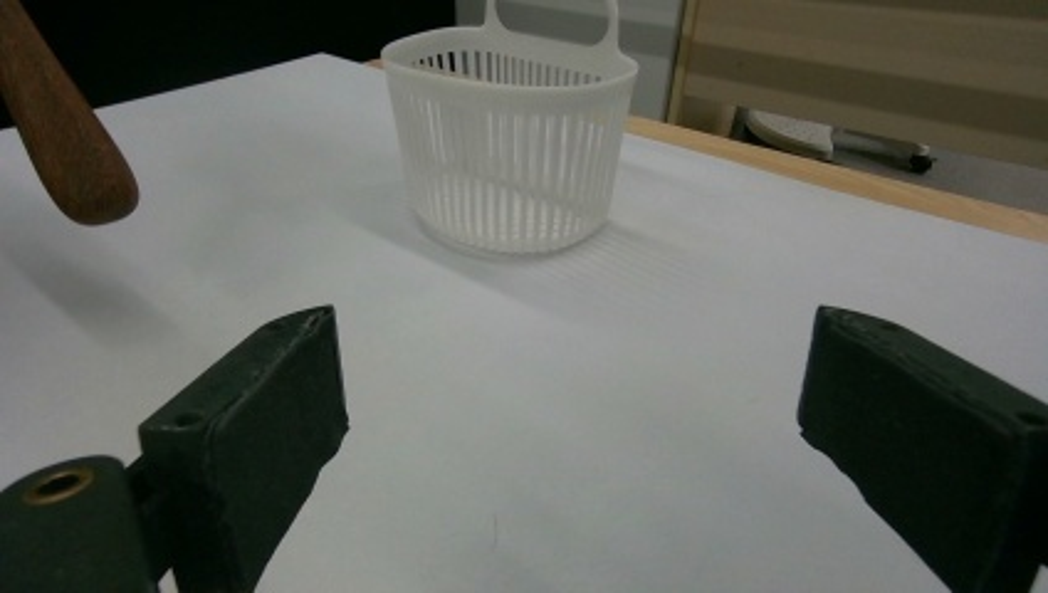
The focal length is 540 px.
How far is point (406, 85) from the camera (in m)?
0.266
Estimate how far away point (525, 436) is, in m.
0.206
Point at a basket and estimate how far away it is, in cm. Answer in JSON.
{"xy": [510, 100], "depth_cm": 24.2}
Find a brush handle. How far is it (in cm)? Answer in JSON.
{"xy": [70, 147], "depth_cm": 21.4}
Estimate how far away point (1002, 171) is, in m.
1.745
